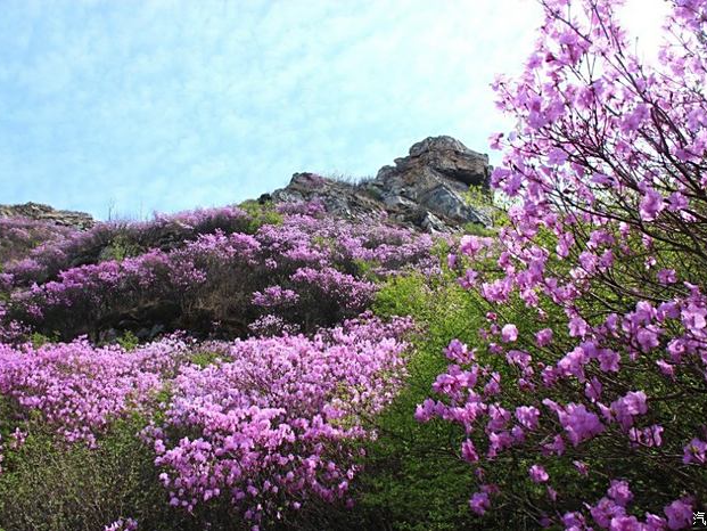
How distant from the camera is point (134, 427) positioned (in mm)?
5510

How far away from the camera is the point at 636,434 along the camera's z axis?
1932 mm

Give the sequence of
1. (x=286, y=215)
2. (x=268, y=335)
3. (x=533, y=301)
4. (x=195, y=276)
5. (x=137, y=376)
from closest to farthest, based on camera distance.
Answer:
1. (x=533, y=301)
2. (x=137, y=376)
3. (x=268, y=335)
4. (x=195, y=276)
5. (x=286, y=215)

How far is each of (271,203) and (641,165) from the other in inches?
639

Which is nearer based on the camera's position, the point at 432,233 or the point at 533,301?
the point at 533,301

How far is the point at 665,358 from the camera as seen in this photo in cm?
235

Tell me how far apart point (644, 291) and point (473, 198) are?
13.8 ft

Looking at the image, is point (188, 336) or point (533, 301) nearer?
point (533, 301)

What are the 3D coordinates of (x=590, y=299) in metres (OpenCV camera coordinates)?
(1.08, 0.15, 2.74)

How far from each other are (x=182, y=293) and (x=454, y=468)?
8.80m

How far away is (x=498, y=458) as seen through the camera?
2.62 m

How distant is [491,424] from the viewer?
225 cm

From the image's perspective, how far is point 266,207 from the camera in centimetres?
1742

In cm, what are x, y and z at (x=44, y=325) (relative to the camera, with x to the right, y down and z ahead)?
(-556, 108, 1085)

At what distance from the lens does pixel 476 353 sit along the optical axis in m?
3.90

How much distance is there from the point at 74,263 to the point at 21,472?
9834 mm

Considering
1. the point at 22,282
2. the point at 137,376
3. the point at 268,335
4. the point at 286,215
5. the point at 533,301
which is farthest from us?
the point at 286,215

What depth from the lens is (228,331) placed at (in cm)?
980

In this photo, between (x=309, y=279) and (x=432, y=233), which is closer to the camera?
(x=309, y=279)

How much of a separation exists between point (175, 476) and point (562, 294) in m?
3.27

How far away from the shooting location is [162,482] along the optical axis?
14.5ft

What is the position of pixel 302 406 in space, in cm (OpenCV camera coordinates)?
(-39, 108, 464)

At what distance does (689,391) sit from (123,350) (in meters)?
7.59
